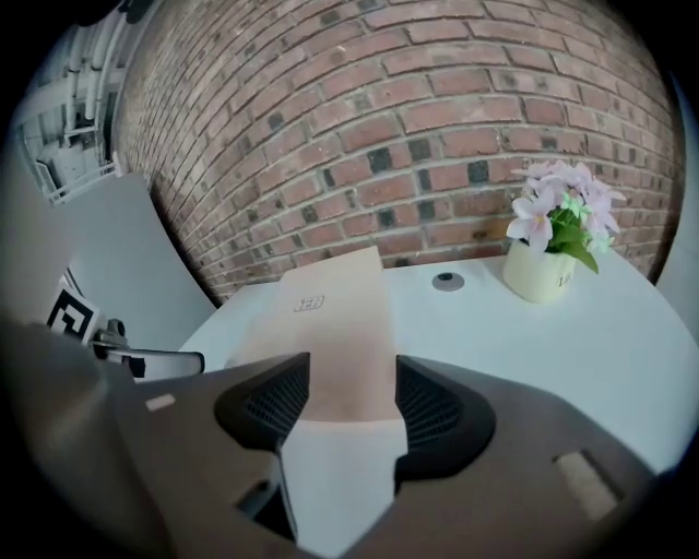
Of the spot at pixel (493, 189) and the spot at pixel (298, 265), which lies nearer to the camera?
The spot at pixel (493, 189).
Tell me the distance from the camera to the spot at pixel (286, 317).
Approx. 0.186 m.
For this photo, is the spot at pixel (299, 128) or the spot at pixel (355, 381) closer to the camera?
The spot at pixel (355, 381).
Give me the depth of the spot at pixel (251, 218).
Approx. 0.426 m.
Does the spot at pixel (351, 308) lie beyond 0.1 m of the camera? True or false?
True.
If you stretched a string from the spot at pixel (286, 317) straight to the spot at pixel (299, 128), how long would it be?
Approx. 0.361 m.
